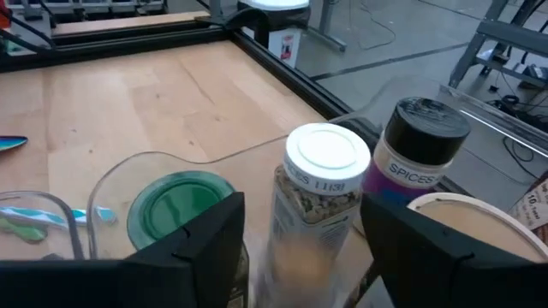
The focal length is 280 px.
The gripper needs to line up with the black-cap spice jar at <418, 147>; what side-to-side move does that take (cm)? right: 7.4
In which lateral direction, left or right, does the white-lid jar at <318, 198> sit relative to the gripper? right
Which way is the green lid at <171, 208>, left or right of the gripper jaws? left
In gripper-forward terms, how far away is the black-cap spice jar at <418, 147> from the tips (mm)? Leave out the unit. 60
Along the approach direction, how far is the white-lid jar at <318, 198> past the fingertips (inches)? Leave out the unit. 1.0
